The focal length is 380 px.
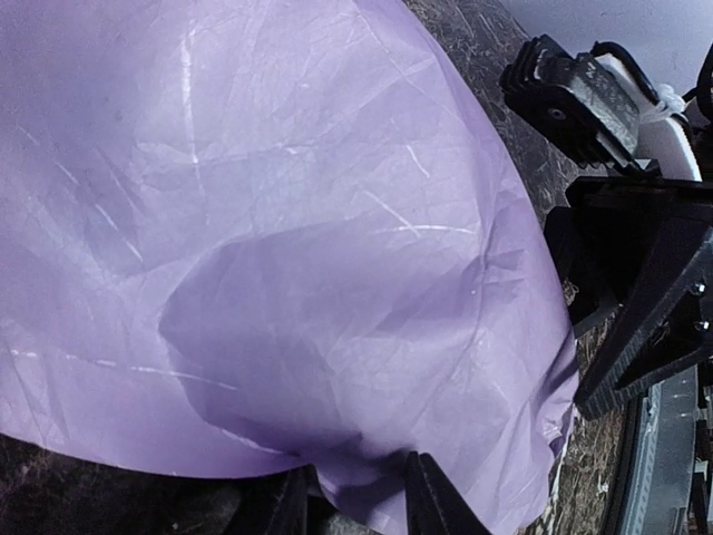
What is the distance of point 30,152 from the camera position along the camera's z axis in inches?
2.53

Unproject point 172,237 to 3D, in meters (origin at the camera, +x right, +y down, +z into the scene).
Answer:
(-0.038, -0.007, 0.078)

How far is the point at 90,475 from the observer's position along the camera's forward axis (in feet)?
0.220

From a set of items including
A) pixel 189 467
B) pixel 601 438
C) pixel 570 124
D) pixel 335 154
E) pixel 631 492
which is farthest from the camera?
pixel 631 492

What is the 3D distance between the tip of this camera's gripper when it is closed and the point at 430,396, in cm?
2.9

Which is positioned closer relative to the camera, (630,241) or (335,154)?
(335,154)

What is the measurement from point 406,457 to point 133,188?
9.4cm

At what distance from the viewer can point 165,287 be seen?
76 millimetres

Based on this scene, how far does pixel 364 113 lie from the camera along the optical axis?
100 mm

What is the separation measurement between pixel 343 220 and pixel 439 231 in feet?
0.091

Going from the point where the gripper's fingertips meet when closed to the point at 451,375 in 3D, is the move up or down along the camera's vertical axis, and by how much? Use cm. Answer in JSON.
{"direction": "up", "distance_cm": 2.6}

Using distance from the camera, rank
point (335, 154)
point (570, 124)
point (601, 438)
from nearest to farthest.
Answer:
1. point (335, 154)
2. point (570, 124)
3. point (601, 438)

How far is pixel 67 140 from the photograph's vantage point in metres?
0.071

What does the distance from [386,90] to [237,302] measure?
7.3 centimetres

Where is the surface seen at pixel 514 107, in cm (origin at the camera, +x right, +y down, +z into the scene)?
(6.6, -6.3, 13.1)

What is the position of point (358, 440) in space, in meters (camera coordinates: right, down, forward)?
(0.003, 0.042, 0.087)

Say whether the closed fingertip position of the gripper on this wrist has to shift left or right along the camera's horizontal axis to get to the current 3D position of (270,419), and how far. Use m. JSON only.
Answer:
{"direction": "left", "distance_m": 0.020}

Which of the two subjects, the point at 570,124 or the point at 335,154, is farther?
the point at 570,124

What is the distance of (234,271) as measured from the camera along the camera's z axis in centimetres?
8.1

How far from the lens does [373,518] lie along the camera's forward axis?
0.304 feet

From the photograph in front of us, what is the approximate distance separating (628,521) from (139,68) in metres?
0.426

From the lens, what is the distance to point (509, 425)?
106mm

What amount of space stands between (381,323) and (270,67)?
7.3 cm

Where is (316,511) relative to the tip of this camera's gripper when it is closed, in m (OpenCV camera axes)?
(-0.011, 0.016, 0.002)

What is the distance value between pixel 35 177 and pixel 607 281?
0.735 ft

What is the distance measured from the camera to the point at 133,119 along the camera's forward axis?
7.9 centimetres

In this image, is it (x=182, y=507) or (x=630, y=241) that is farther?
(x=630, y=241)
